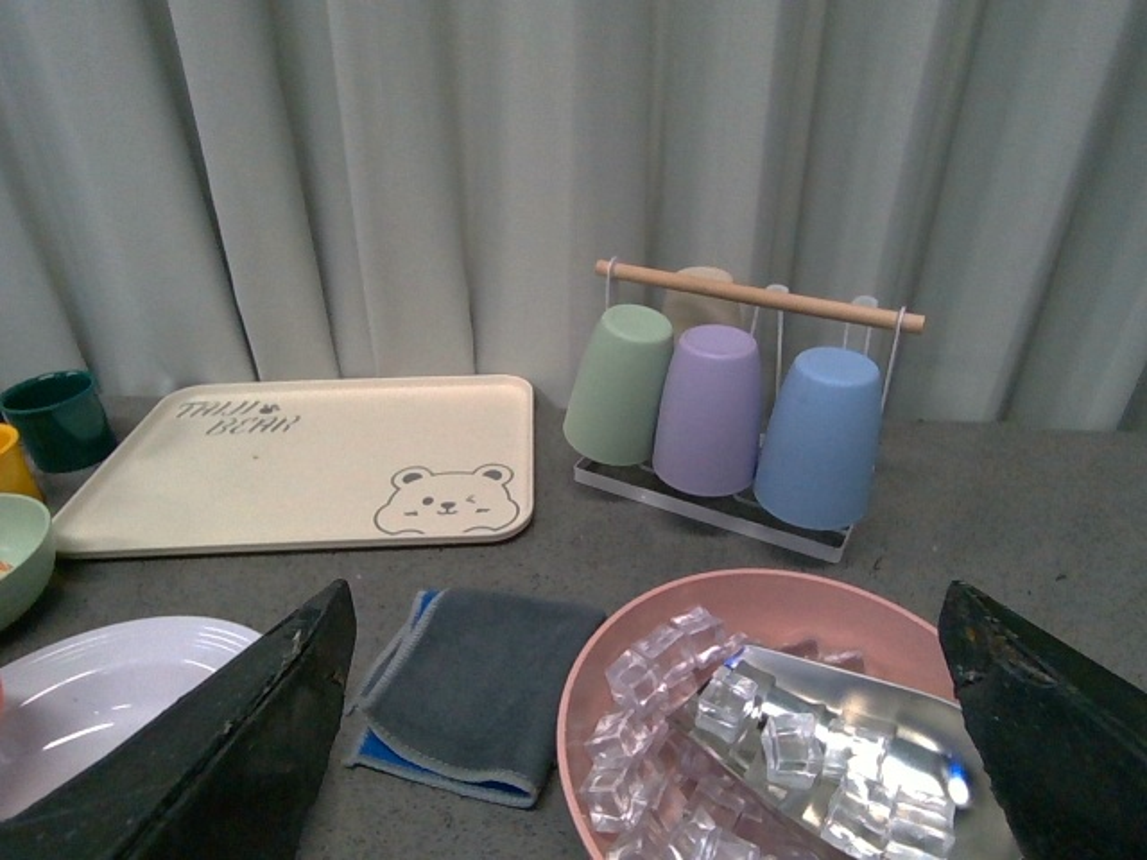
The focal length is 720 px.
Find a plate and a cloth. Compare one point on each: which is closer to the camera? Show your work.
Plate: pixel (325, 464), depth ≈ 64.7 cm
Cloth: pixel (459, 697), depth ≈ 41.5 cm
Comparison: 41.5 < 64.7
Answer: cloth
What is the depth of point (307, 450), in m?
0.67
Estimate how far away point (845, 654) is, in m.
0.36
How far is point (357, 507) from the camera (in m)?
0.59
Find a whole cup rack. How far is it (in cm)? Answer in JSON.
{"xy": [739, 515], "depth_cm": 56.2}
